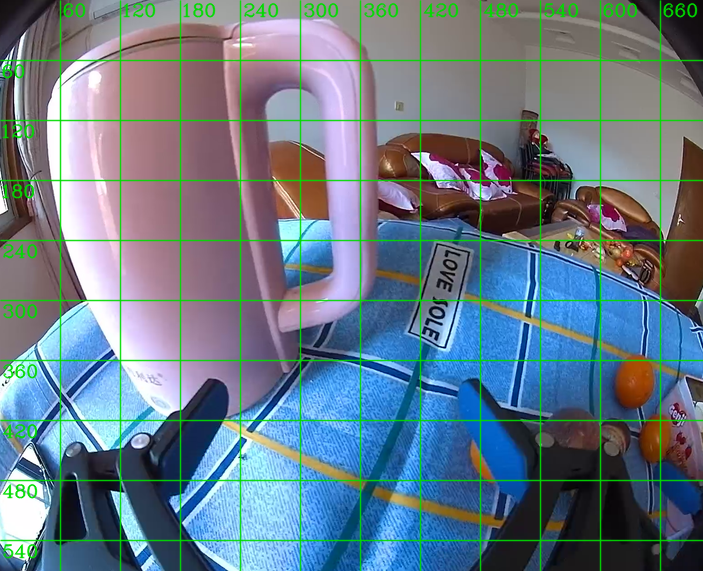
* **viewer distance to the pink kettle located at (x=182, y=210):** 9.5 cm
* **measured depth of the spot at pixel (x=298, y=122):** 182.7 cm
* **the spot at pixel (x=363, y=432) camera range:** 14.4 cm
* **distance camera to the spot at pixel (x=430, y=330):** 20.2 cm
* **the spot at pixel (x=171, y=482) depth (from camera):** 5.2 cm
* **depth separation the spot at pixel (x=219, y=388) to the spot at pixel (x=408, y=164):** 195.5 cm
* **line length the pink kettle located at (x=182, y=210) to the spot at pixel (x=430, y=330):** 17.9 cm
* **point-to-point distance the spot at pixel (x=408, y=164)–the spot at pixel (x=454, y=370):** 217.0 cm
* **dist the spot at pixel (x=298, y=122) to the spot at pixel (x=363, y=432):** 218.0 cm
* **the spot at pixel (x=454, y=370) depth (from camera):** 18.2 cm
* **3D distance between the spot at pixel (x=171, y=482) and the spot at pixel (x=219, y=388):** 4.6 cm
